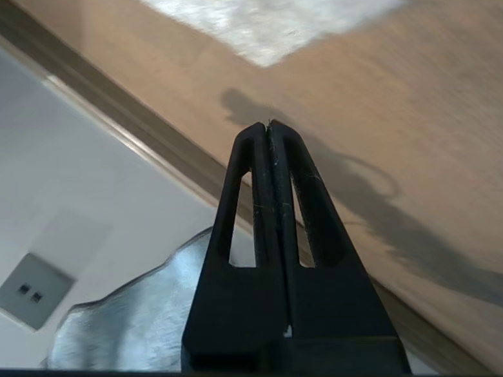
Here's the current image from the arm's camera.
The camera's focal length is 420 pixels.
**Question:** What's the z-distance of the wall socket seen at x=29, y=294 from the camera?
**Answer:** Its depth is about 643 millimetres.

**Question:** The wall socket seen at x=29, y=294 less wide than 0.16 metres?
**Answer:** yes

